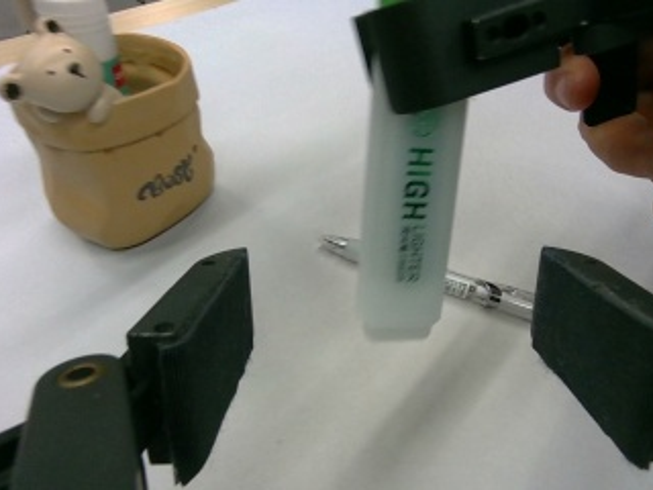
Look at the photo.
the silver pen near <468, 286> depth (from camera): 21.4 centimetres
the silver pen near <468, 286> distance from pixel <331, 307>: 6.8 centimetres
camera range to pixel <280, 25>: 43.5 centimetres
pixel <213, 203> distance to camera: 26.3 centimetres
depth to pixel <241, 270>: 9.4 centimetres
